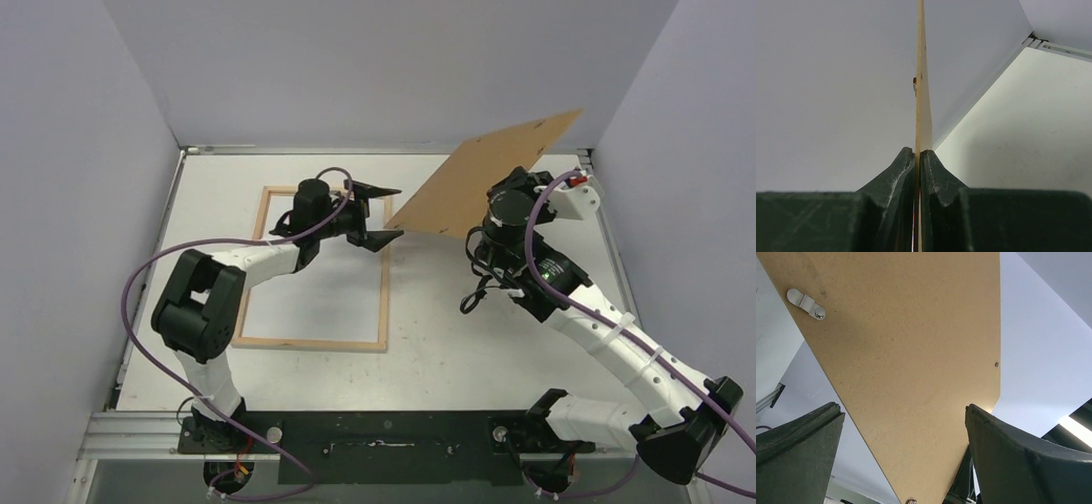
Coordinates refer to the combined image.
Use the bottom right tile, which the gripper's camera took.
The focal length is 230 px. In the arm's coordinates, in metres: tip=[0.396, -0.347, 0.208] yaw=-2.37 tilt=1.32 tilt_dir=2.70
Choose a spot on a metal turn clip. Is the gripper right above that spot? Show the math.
Metal turn clip: at (805, 303)
Going straight down, the gripper lands at: (829, 361)
Offset right in the picture ≈ 0.024 m (as if seen from straight overhead; perspective puts the point's pixel left of the landing spot)
Offset up in the picture ≈ 0.003 m
Picture right, in the arm's axes = (cos(yaw), sin(yaw)) = (cos(-2.37), sin(-2.37)) = (-0.717, -0.697)
Picture up, in the arm's axes = (-sin(yaw), cos(yaw)) = (0.697, -0.717)
Move = offset right × picture right + offset up × picture up = 0.024 × (-0.717, -0.697) + 0.003 × (0.697, -0.717) = (-0.015, -0.019) m
Goal = tip + move = (0.396, -0.347) + (-0.015, -0.019) = (0.381, -0.366) m
Distance to move = √((-0.015)² + (-0.019)²) = 0.024 m
Lined up (within 0.02 m)? 0.024 ≥ 0.02, so no
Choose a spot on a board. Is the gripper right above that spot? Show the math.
Board: at (909, 357)
Going straight down, the gripper lands at: (829, 361)
Offset right in the picture ≈ 0.010 m
Offset up in the picture ≈ -0.066 m
Picture right, in the arm's axes = (cos(yaw), sin(yaw)) = (cos(-2.37), sin(-2.37)) = (-0.717, -0.697)
Picture up, in the arm's axes = (-sin(yaw), cos(yaw)) = (0.697, -0.717)
Move = offset right × picture right + offset up × picture up = 0.010 × (-0.717, -0.697) + (-0.066) × (0.697, -0.717) = (-0.053, 0.040) m
Goal = tip + move = (0.396, -0.347) + (-0.053, 0.040) = (0.343, -0.307) m
Distance to move = √((-0.053)² + 0.040²) = 0.066 m
Lined up (within 0.02 m)? 0.066 ≥ 0.02, so no
